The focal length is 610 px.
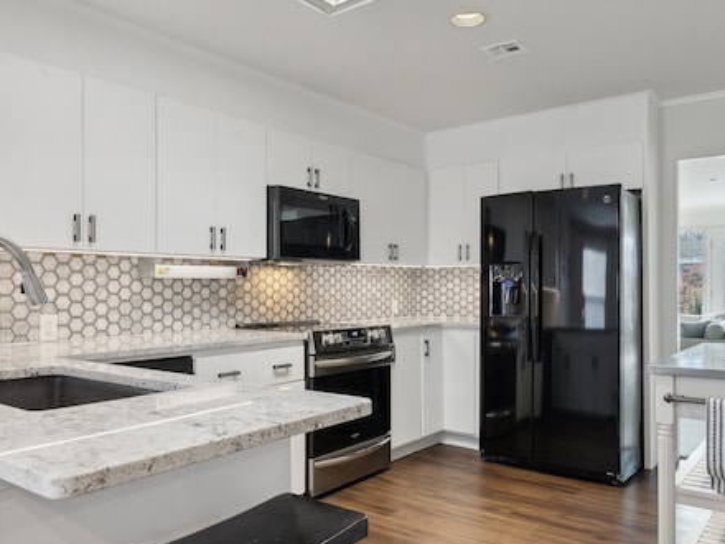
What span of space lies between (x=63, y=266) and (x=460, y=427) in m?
2.90

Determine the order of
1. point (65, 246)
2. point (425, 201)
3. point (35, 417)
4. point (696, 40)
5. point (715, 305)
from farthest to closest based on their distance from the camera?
point (715, 305), point (425, 201), point (696, 40), point (65, 246), point (35, 417)

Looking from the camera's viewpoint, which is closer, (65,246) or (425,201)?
(65,246)

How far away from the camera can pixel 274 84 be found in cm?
367

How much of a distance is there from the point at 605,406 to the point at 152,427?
3188mm

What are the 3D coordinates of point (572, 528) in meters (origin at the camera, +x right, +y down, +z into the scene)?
(1.03, 1.26, 2.93)

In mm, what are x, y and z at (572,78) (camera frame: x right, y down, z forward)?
(1265, -1163, 3663)

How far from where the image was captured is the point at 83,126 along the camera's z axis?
268cm

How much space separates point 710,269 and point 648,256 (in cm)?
648

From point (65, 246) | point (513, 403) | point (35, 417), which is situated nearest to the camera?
point (35, 417)

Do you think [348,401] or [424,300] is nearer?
[348,401]

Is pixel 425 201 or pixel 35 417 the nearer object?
pixel 35 417

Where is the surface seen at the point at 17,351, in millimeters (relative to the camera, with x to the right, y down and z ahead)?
(-1376, 320, 2419)

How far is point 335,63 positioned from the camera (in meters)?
3.43

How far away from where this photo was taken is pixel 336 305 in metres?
4.36

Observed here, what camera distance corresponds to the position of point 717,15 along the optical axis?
2.83 meters

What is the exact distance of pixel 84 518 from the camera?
1.03 metres

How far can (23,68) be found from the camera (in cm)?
249

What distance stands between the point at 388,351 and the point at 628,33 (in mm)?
2222

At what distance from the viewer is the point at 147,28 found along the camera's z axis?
9.81ft

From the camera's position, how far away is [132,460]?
858 mm

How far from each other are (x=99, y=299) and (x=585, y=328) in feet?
9.05

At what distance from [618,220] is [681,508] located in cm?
163
